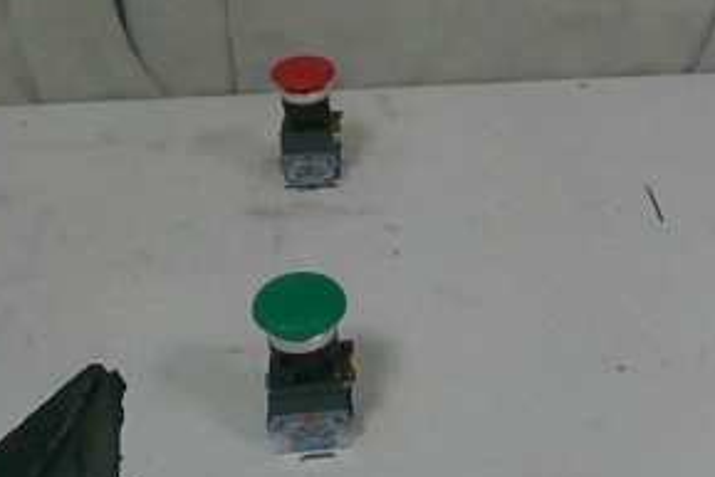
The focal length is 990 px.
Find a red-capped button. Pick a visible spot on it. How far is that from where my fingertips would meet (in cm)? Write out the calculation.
Where the fingertips would meet: at (482, 368), depth: about 10.0 cm
Red-capped button: at (308, 72), depth: about 58.1 cm
Forward = object depth - fingertip depth = 58.1 - 10.0 = 48.1 cm
Right of the fingertips: about -6.5 cm
Down from the fingertips: about -6.7 cm
Total distance = sqrt(forward^2 + right^2 + down^2) = sqrt(48.1^2 + (-6.5)^2 + (-6.7)^2) = 49.0 cm
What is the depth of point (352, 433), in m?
0.435
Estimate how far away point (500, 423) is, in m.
0.440
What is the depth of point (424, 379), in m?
0.464
